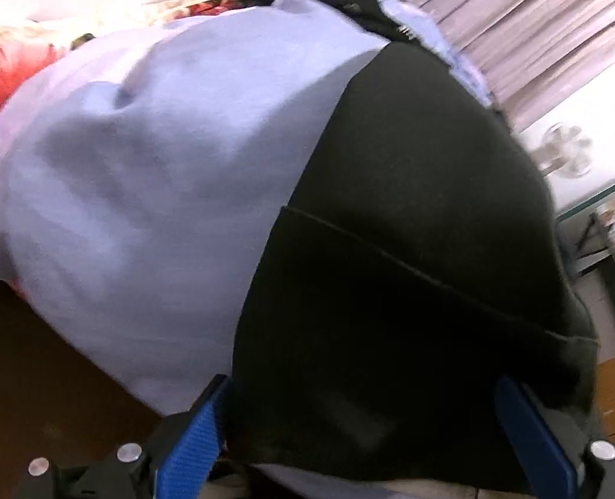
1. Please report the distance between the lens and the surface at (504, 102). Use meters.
1.66 m
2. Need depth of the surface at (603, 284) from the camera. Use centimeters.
188 cm
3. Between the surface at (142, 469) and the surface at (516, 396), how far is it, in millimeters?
103 mm
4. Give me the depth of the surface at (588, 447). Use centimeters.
6 cm
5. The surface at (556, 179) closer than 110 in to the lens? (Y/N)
Y
